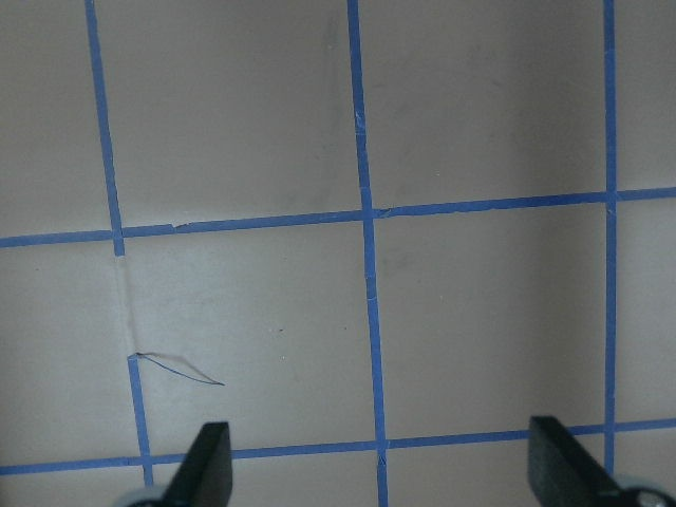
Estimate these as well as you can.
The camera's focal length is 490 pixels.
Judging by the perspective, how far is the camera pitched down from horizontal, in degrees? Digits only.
82
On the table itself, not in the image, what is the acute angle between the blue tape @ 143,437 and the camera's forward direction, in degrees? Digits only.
4
